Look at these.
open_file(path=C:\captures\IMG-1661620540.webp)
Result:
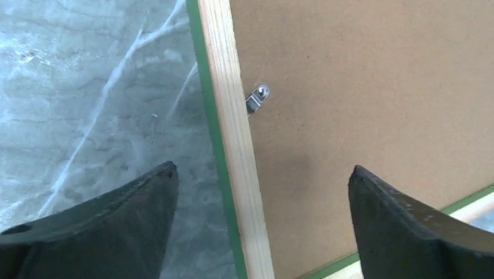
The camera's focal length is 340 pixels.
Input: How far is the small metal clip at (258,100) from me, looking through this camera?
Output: ~177 mm.
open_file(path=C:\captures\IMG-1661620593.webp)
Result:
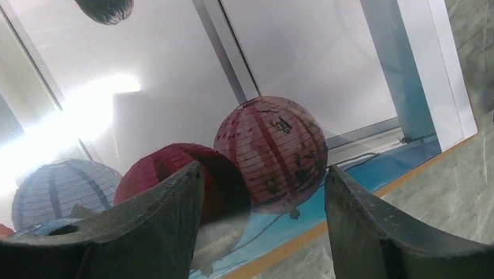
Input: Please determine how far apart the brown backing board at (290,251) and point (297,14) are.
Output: ~120 mm.
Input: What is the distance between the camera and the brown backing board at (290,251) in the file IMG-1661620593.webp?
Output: ~180 mm.
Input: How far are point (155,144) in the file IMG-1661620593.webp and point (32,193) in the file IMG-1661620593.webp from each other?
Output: ~52 mm.
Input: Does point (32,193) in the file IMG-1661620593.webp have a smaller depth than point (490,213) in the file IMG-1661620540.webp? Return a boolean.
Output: True
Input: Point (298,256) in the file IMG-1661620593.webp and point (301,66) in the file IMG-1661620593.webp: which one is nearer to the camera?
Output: Point (301,66) in the file IMG-1661620593.webp.
